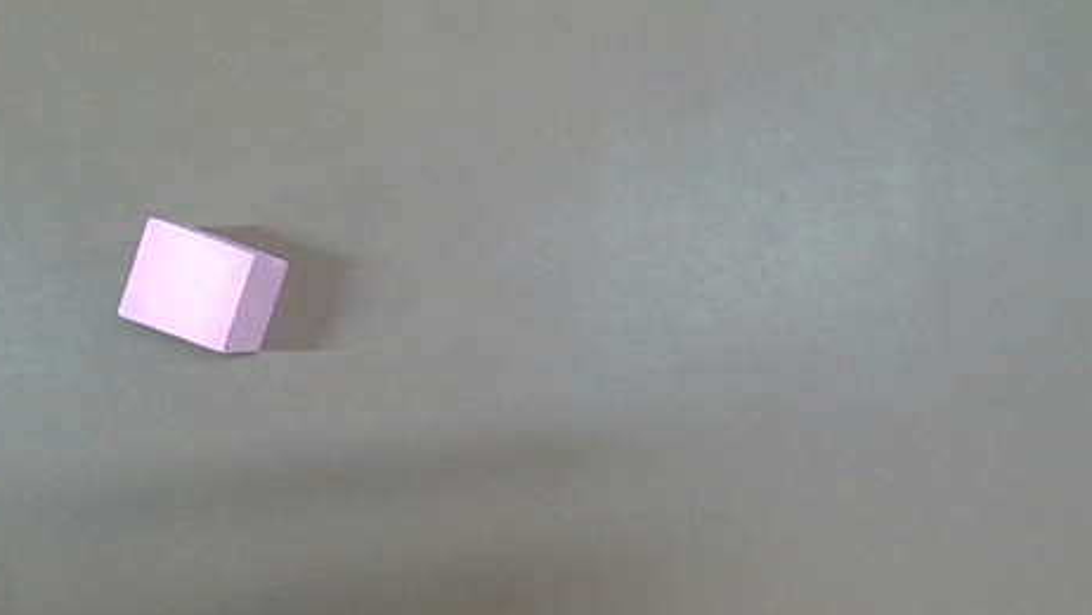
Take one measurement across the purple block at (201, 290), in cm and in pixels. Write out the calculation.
True span ≈ 6.0 cm
Edge pixels: (185, 338), (219, 237)
Span in pixels = √((219 - 185)² + (338 - 237)²) = 107 px
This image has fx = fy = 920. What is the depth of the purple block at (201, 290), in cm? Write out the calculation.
Depth = focal length · true span / span in pixels = 920 · 6.0 / 107 = 51.6 cm
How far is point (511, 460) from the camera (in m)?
0.583
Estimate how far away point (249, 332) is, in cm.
54.5
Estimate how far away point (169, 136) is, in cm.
56.0
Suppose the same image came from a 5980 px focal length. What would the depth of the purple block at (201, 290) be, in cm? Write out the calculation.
Depth = focal length · true span / span in pixels = 5980 · 6.0 / 107 = 335.3 cm
